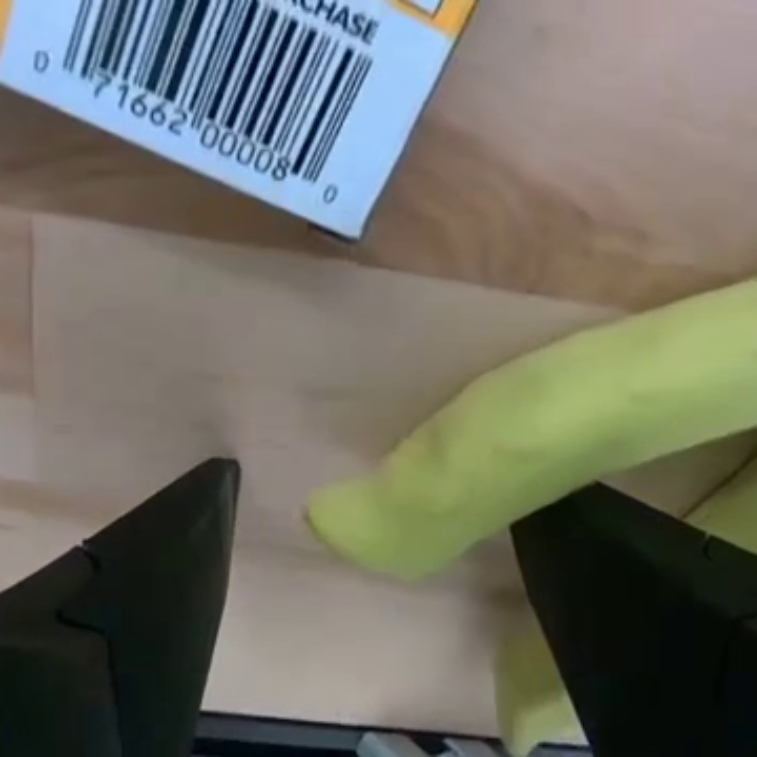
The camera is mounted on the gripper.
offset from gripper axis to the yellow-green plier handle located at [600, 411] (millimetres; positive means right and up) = 24, 22
